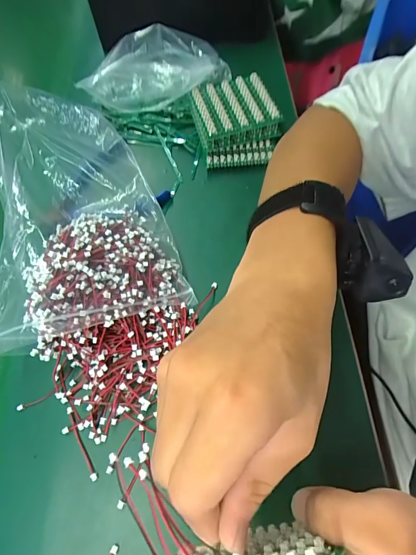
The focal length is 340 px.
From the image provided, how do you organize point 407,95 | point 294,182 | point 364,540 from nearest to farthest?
point 364,540 → point 407,95 → point 294,182

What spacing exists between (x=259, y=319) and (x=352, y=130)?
0.674 ft

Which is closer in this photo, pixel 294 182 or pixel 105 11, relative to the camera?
pixel 294 182

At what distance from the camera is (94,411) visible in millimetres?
272

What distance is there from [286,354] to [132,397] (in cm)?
17.9

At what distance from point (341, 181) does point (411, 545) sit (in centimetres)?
27.0

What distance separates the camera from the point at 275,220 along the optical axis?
0.207 meters

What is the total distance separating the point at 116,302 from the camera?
0.916 feet

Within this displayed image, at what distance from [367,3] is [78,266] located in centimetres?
115.7

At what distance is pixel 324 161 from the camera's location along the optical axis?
0.300m

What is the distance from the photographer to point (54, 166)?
0.298 m

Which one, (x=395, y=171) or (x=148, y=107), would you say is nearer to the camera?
(x=395, y=171)

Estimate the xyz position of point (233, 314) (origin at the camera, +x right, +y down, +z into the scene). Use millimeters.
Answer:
(12, 17, 151)

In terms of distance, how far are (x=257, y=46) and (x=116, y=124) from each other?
0.327 metres

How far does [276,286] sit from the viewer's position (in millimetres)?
165

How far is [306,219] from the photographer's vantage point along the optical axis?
0.197 metres

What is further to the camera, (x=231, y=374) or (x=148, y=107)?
(x=148, y=107)

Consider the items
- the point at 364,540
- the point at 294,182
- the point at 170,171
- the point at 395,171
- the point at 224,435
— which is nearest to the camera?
the point at 224,435

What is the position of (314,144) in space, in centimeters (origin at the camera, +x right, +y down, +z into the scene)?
(9.2, -11.4, 28.8)

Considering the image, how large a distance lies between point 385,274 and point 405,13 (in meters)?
0.760

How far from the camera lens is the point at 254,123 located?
0.374m

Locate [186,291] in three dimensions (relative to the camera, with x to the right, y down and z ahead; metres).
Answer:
(-0.019, 0.013, 0.306)

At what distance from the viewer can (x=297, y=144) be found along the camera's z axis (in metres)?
0.296
